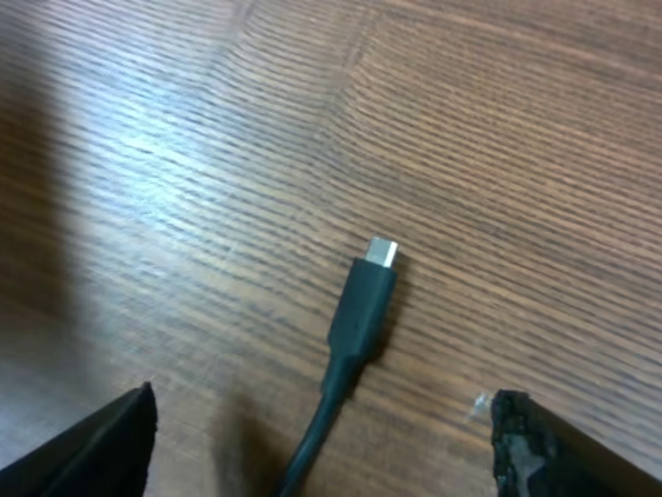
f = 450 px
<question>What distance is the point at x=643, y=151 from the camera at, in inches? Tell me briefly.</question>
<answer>The depth is 5 inches.</answer>
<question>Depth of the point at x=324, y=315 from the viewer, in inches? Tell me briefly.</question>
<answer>I'd say 5 inches.</answer>
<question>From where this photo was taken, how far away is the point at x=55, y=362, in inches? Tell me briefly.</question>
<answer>The depth is 5 inches.</answer>
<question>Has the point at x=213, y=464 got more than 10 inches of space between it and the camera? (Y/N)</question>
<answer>N</answer>
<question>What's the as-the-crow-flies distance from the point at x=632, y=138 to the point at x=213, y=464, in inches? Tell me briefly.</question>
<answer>Roughly 5 inches in a straight line.</answer>
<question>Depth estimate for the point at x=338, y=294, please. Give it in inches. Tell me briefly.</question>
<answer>The camera is 5 inches from the point at x=338, y=294.</answer>
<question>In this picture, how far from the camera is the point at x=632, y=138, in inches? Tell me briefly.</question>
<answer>About 5 inches from the camera.</answer>
